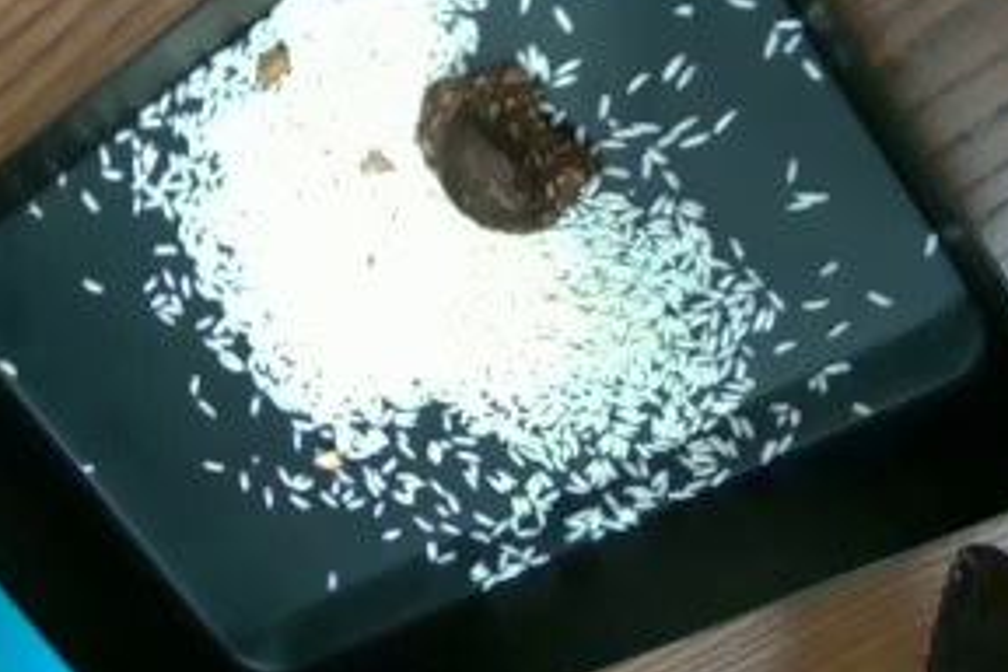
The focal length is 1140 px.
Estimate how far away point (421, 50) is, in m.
0.274
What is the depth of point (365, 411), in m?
0.316
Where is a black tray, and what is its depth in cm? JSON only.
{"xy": [264, 666], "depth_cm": 36.0}
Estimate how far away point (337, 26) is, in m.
0.277
